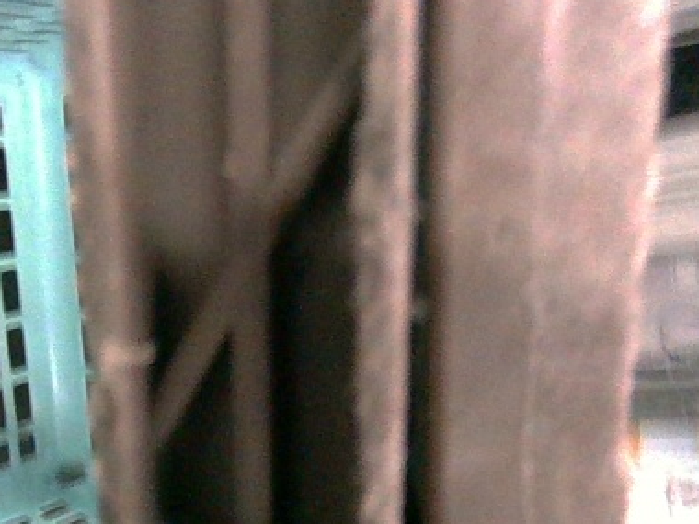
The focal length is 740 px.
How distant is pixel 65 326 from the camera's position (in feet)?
1.08

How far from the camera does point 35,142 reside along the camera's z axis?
1.008ft

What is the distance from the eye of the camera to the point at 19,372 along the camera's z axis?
32.0 cm

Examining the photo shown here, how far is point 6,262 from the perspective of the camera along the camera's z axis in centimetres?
31.1
